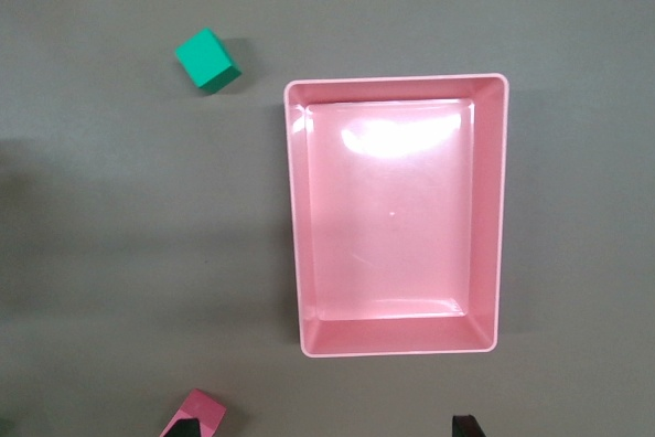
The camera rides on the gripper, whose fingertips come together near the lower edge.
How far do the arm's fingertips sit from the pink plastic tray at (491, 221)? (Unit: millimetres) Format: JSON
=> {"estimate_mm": 408}
